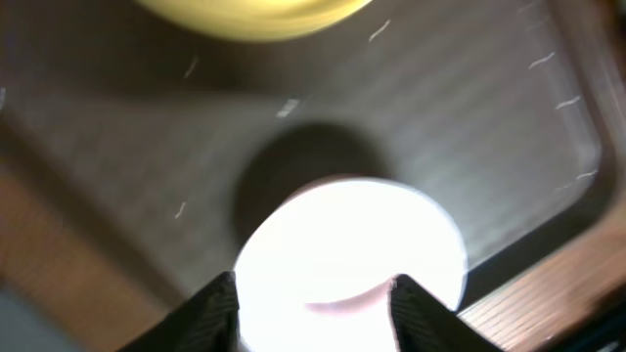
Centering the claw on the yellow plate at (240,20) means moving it 3.7 cm to the left and 7.3 cm up.
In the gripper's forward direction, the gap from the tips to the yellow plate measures 10.5 cm.
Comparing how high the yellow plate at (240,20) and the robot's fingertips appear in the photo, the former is higher.
